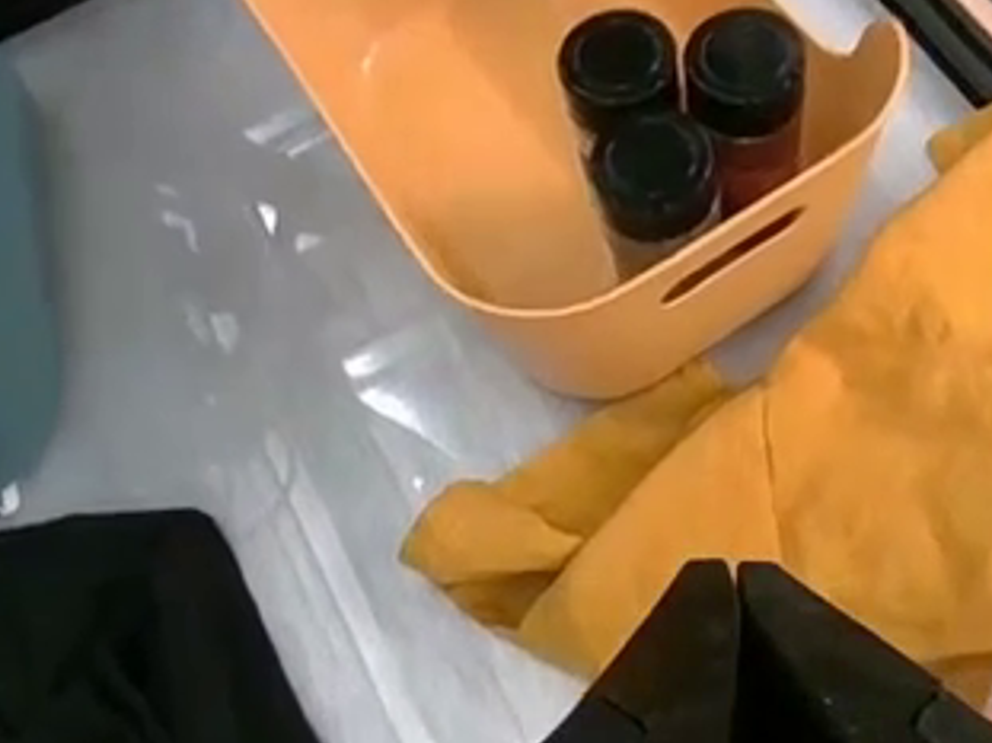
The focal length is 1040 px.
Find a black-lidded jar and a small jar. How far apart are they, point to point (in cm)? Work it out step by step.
Black-lidded jar: pixel (614, 62), depth ≈ 37.6 cm
Small jar: pixel (741, 58), depth ≈ 37.1 cm
Offset in the image plane ≈ 4.6 cm
Depth offset = 37.6 - 37.1 = 0.5 cm
Total distance = √(offset in the image plane² + depth offset²) = √(4.6² + 0.5²) = 4.6 cm
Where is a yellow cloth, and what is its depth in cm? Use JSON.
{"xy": [885, 470], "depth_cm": 38.9}
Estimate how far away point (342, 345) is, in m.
0.47
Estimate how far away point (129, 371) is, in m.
0.48
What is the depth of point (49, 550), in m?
0.43
